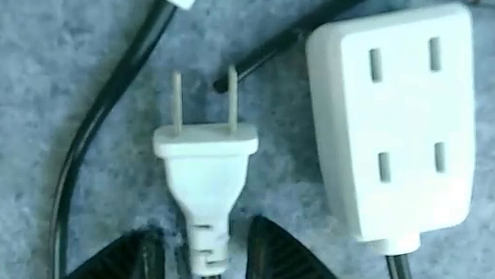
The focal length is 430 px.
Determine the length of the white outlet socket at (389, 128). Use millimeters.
Approximately 55 mm.

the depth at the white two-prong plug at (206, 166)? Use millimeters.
Approximately 100 mm.

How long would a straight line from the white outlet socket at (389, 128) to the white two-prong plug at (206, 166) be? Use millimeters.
Approximately 40 mm.

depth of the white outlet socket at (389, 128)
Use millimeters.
Approximately 90 mm.

